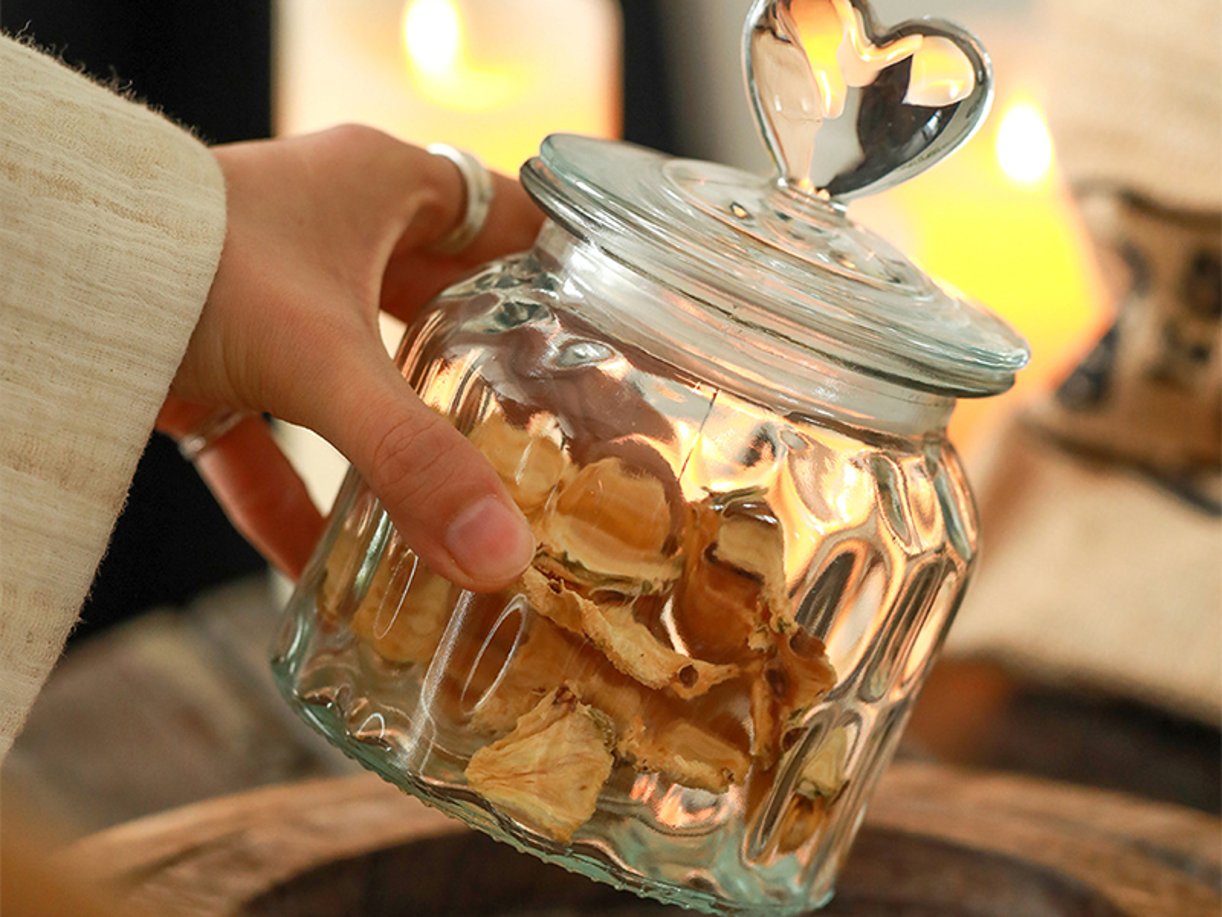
(1) how long is the dried apple slice at <623, 638>
Solution: I'd put the dried apple slice at <623, 638> at 0.037 m.
(2) The jar rim at <764, 277>, length end to end?
Solution: It's about 0.092 m long.
(3) Sanity check: how long is the silver ring at <472, 196> really?
Solution: About 0.023 m.
(4) between the silver ring at <472, 196> and the dried apple slice at <623, 638> which is further from camera
Solution: That would be the silver ring.
